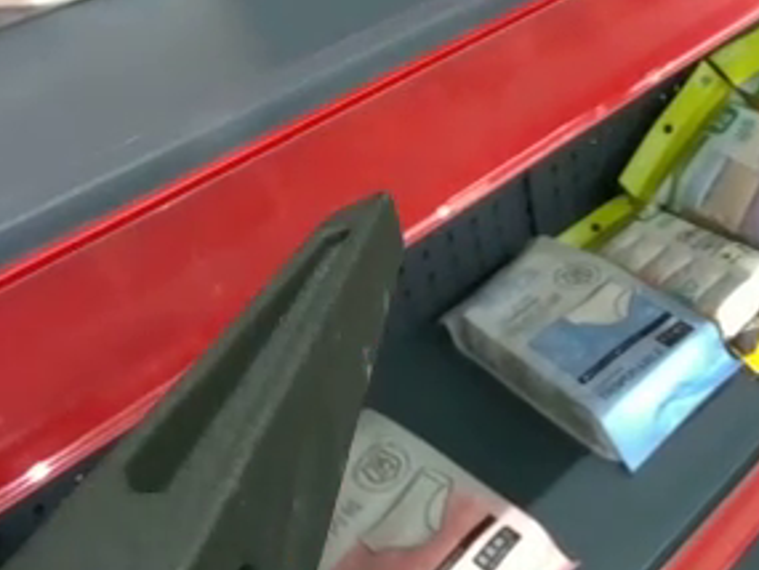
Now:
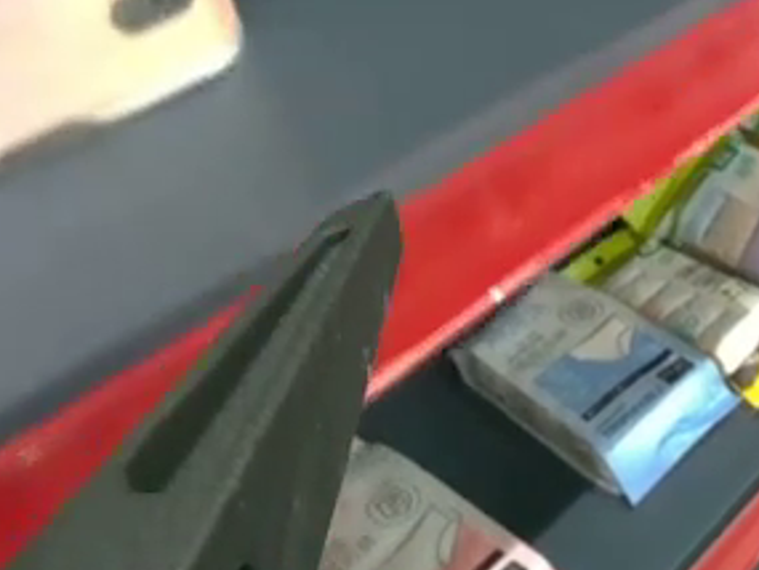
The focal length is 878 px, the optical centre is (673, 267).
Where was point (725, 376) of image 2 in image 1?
[726, 341]
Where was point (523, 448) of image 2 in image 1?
[516, 415]
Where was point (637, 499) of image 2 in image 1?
[636, 465]
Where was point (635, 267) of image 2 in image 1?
[633, 232]
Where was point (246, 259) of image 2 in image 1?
[188, 132]
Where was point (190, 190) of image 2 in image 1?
[132, 69]
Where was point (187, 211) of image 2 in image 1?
[128, 89]
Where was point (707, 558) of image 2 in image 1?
[707, 525]
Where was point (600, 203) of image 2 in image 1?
[587, 103]
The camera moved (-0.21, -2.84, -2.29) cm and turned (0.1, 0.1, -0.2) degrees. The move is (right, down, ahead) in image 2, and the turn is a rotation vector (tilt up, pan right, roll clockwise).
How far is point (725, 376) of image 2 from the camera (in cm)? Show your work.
Match in image 1: (726, 341)
Lens distortion: small
Corrected for the turn = (726, 341) rotated by (-0.1, -0.1, 0.2) degrees = (724, 343)
Shift in y = 343 - 376 = -33 px
Pixels from centre = 343 - 267 = 76 px
Depth = (focal length * move down - pixels from centre * move ahead) / shift = (878 * (-2.84) - 76 * (-2.29)) / (-33) = (-2493.52 - (-174.04)) / (-33) = -2319.48 / (-33) = 70.3 cm
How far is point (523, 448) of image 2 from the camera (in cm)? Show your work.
Match in image 1: (516, 415)
Lens distortion: small
Corrected for the turn = (516, 415) rotated by (-0.1, -0.1, 0.2) degrees = (514, 416)
Shift in y = 416 - 448 = -32 px
Pixels from centre = 416 - 267 = 149 px
Depth = (focal length * move down - pixels from centre * move ahead) / shift = (878 * (-2.84) - 149 * (-2.29)) / (-32) = (-2493.52 - (-341.21)) / (-32) = -2152.31 / (-32) = 67.3 cm
